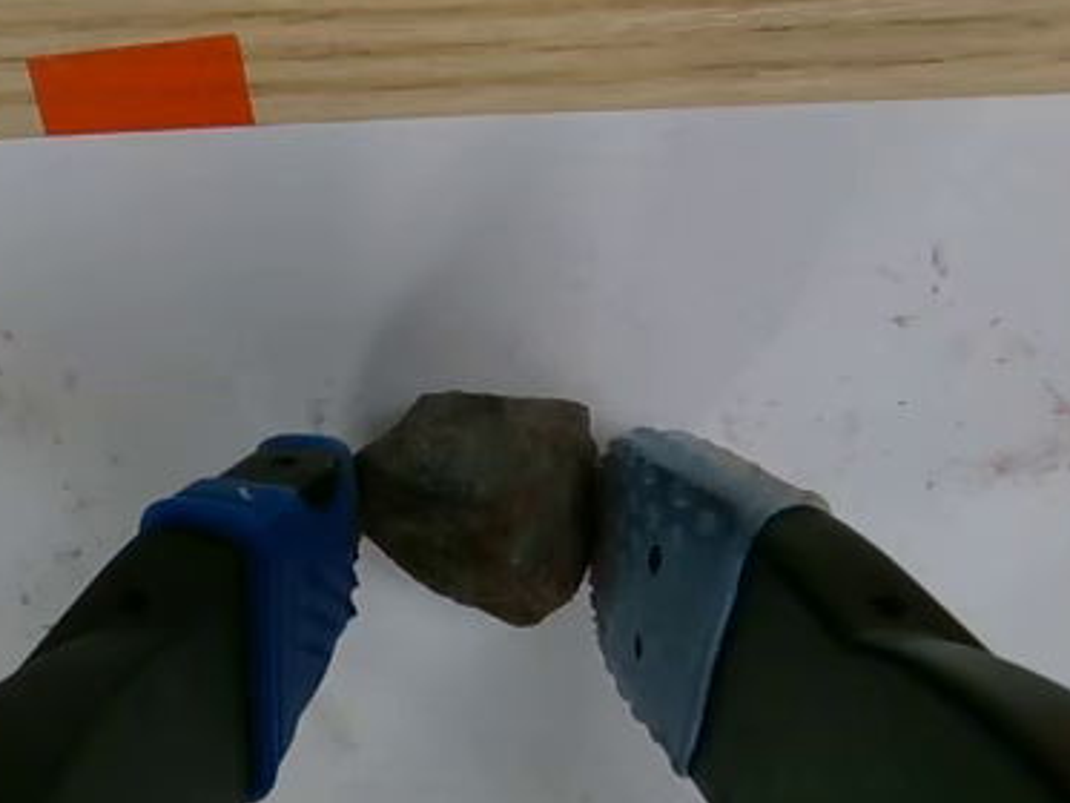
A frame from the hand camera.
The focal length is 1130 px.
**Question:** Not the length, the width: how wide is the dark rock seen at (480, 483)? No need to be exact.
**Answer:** about 3 cm

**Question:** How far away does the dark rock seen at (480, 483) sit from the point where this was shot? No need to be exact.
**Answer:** about 13 cm

